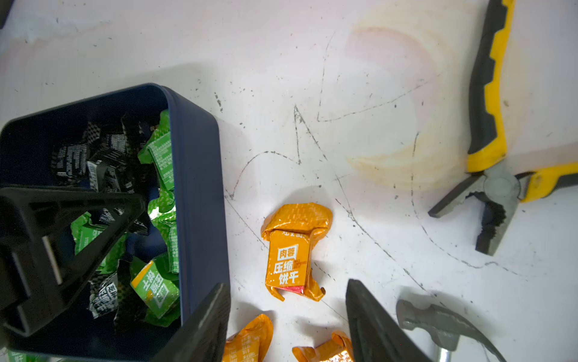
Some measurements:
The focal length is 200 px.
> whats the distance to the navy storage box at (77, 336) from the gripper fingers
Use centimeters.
22.5 centimeters
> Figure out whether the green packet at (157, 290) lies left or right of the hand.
Left
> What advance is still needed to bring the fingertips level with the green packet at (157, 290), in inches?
2.3 inches
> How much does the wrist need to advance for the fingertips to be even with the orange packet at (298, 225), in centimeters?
7.0 centimeters
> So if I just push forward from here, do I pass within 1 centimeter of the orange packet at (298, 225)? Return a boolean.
False
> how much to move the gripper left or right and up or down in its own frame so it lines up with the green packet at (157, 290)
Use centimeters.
Left by 11.7 centimeters / down by 7.9 centimeters
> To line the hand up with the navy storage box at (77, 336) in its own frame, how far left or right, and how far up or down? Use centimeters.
Left by 19.0 centimeters / down by 11.4 centimeters
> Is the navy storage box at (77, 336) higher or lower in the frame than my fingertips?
Lower
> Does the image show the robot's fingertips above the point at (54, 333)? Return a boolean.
True
